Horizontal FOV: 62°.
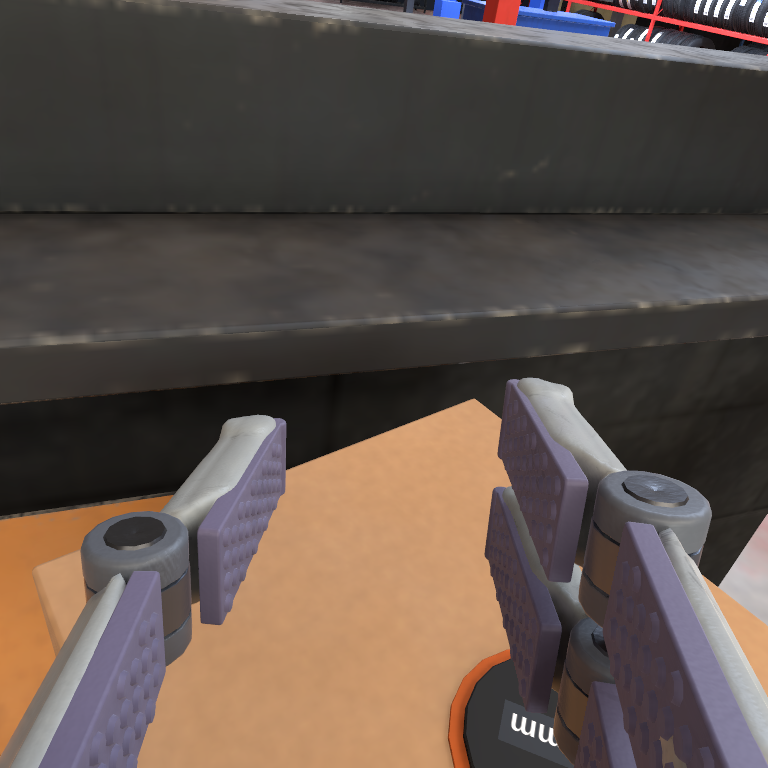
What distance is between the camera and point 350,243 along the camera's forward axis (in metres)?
0.476

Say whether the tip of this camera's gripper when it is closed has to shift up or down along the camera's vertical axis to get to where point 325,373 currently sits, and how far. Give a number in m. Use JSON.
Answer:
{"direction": "up", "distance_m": 0.030}

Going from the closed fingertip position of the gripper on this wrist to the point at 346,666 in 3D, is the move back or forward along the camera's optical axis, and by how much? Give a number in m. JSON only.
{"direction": "forward", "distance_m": 0.060}

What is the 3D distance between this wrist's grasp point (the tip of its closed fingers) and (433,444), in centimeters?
15.2

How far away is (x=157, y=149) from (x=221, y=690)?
1.262ft

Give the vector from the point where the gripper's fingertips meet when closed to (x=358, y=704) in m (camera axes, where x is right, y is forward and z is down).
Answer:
(-0.008, 0.051, 0.067)

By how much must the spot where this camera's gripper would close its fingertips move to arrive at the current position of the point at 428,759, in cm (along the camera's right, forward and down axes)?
(1.1, 4.1, 7.7)

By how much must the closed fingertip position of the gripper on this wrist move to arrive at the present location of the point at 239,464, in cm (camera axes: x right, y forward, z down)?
(-2.8, -1.1, -0.9)

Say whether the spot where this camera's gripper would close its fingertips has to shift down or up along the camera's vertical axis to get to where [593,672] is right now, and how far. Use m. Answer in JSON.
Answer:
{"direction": "down", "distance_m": 0.019}

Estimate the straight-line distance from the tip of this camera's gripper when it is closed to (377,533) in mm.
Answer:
109

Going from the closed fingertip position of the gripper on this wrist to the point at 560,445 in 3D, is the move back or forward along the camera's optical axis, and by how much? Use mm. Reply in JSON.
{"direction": "back", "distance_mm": 24}

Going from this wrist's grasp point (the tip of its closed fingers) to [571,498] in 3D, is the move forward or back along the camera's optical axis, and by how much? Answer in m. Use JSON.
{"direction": "back", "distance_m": 0.035}

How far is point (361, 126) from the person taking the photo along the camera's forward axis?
0.485 m

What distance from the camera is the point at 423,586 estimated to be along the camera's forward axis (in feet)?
0.708

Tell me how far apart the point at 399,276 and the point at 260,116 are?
0.510 ft

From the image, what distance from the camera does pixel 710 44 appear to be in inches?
373.28

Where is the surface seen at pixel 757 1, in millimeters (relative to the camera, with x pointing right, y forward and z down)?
(4884, 8288, -5002)

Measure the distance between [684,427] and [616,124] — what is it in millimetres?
381

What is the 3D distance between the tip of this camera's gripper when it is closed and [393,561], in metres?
0.102

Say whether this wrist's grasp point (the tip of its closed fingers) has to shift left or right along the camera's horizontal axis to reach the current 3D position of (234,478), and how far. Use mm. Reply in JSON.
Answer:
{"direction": "left", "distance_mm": 27}
